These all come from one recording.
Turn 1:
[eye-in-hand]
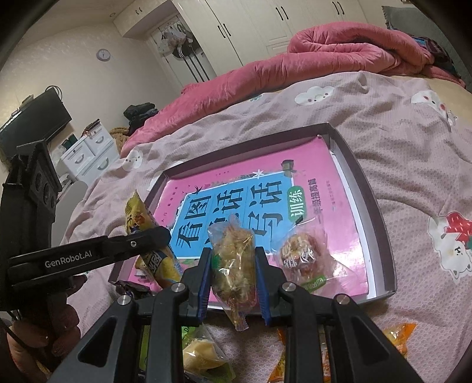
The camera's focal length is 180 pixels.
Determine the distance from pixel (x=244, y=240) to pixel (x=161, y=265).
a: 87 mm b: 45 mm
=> a
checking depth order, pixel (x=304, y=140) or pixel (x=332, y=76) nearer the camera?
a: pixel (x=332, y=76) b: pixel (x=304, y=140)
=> b
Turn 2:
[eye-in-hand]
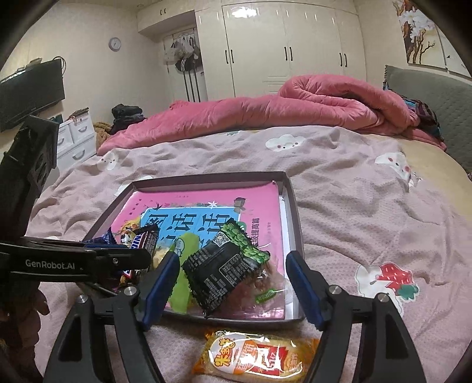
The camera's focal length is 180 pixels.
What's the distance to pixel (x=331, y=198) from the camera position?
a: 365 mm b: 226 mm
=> b
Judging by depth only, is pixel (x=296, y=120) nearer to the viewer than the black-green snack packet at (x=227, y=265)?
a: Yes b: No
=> b
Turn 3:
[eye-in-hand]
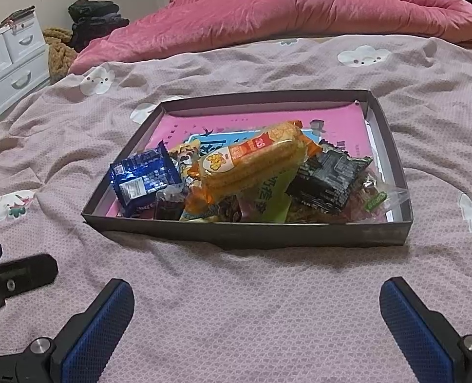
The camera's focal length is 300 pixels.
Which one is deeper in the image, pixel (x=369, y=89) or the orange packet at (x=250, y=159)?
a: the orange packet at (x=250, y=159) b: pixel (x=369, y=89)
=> b
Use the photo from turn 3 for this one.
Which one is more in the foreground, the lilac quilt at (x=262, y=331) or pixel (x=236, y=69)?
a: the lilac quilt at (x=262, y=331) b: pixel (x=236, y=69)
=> a
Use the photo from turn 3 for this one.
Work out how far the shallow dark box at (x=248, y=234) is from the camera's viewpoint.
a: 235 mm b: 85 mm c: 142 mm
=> a
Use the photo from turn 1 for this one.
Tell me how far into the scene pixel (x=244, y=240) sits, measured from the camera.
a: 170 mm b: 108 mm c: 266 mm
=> b
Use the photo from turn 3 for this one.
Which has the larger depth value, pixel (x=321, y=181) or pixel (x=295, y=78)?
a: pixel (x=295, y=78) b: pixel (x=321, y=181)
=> a
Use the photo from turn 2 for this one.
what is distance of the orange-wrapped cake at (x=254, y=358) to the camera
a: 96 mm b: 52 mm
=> a
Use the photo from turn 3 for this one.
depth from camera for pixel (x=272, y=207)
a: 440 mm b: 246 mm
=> b
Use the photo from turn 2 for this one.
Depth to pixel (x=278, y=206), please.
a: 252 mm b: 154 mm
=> a
